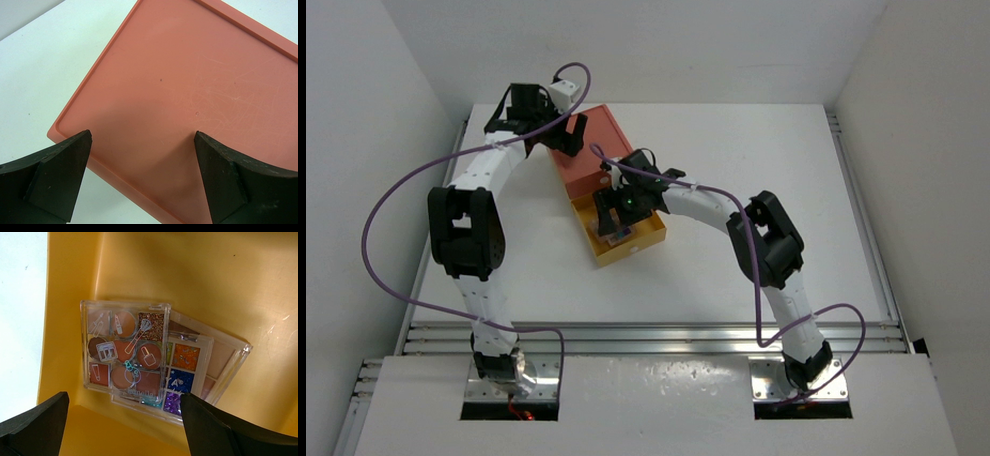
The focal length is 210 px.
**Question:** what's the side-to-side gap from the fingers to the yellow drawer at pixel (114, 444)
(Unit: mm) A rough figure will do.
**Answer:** It comes to 10 mm to the left.

